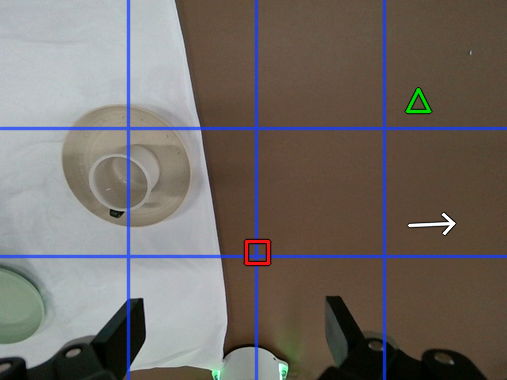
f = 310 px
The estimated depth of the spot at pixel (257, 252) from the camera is 63.8 centimetres.
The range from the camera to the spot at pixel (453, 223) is 62.4 centimetres.
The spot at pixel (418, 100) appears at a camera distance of 53.7 centimetres.
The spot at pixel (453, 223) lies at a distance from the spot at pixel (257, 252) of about 40.7 centimetres.
